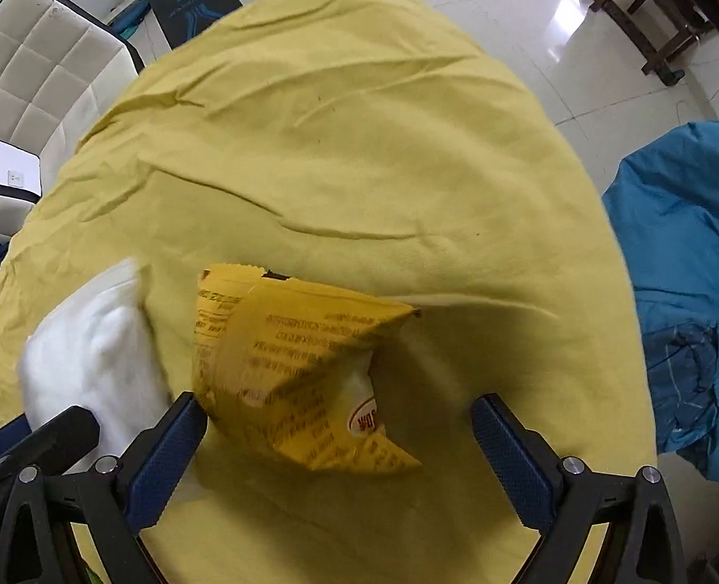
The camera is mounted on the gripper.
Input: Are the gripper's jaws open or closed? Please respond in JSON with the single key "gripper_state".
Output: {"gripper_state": "open"}
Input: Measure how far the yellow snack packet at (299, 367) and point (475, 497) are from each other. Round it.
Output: 10 cm
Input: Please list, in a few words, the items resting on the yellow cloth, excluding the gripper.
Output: Printed yellow packet, blurred white item
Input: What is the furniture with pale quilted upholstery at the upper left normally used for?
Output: It is normally used for sitting.
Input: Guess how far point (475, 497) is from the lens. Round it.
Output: 11 cm
